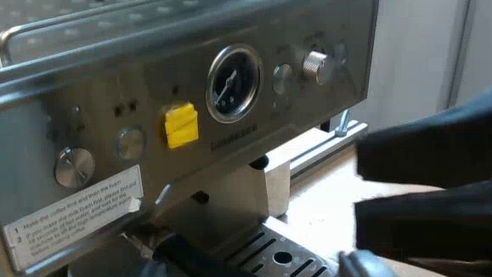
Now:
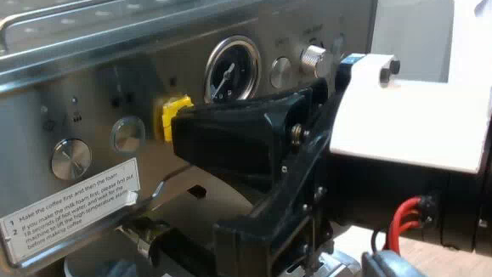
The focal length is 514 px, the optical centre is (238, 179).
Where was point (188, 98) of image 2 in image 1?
[190, 106]
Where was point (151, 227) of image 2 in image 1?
[155, 233]
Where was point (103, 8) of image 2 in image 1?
[105, 19]
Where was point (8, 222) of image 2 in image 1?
[12, 229]
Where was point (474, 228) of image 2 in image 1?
moved
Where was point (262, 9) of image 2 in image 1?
[263, 17]
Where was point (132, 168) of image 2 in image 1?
[135, 175]
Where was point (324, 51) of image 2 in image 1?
[325, 57]
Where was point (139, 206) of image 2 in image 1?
[143, 212]
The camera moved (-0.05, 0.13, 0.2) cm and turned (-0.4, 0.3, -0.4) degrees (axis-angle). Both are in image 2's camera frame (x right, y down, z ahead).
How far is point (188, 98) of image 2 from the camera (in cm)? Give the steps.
Match in image 1: (190, 106)
Lens distortion: small
Without the rotation = (190, 106) rotated by (0.4, -0.3, 0.4) degrees = (188, 102)
Shift in y = 102 - 98 = 4 px, too small to triangulate
Depth ≈ 26.3 cm
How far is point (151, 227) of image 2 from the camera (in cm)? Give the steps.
Match in image 1: (155, 233)
Lens distortion: small
Without the rotation = (155, 233) rotated by (0.4, -0.3, 0.4) degrees = (152, 229)
Shift in y = 229 - 227 = 2 px, too small to triangulate
Depth ≈ 30.8 cm
